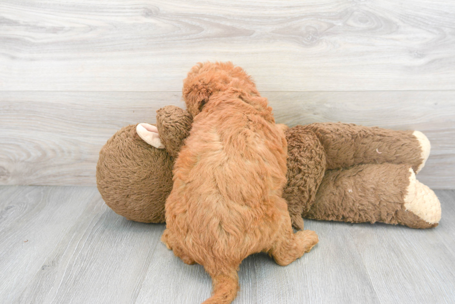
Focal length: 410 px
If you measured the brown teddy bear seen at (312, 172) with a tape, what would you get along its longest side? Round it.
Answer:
60 centimetres
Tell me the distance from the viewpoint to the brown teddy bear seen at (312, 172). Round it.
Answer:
72 centimetres
